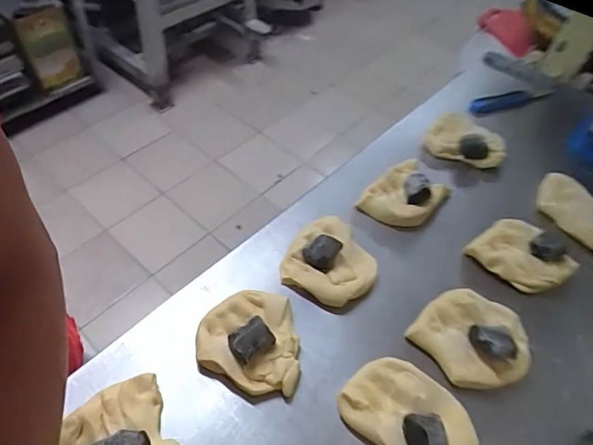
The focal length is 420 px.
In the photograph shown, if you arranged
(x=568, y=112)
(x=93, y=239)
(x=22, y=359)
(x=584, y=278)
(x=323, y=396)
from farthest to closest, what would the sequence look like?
(x=93, y=239) > (x=568, y=112) > (x=584, y=278) > (x=323, y=396) > (x=22, y=359)

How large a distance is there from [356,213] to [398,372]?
28.0cm

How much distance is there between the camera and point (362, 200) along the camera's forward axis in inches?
27.83

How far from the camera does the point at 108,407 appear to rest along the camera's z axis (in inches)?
18.26

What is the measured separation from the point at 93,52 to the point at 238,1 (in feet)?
2.733

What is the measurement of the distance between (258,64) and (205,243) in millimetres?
1233

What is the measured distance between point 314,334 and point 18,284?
0.372 metres

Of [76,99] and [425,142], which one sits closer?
[425,142]

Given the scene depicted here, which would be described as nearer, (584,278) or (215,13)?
(584,278)

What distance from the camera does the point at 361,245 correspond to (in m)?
0.683

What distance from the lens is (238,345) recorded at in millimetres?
504

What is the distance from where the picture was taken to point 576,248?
0.701 metres

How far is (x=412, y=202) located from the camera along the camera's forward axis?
0.702m

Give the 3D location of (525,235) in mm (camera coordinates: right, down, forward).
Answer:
(353, 21, 664)

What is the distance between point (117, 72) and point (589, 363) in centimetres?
231.6

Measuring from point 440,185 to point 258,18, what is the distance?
1904 millimetres

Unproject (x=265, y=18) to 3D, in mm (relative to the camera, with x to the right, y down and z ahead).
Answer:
(-170, -1089, 2224)

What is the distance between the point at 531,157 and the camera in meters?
0.977

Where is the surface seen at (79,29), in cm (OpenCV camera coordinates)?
(-105.9, -94.3, 197.9)

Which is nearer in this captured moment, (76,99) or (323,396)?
(323,396)

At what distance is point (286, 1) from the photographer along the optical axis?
2.522m

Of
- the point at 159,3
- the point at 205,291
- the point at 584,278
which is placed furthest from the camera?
the point at 159,3

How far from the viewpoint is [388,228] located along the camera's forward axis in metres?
0.699
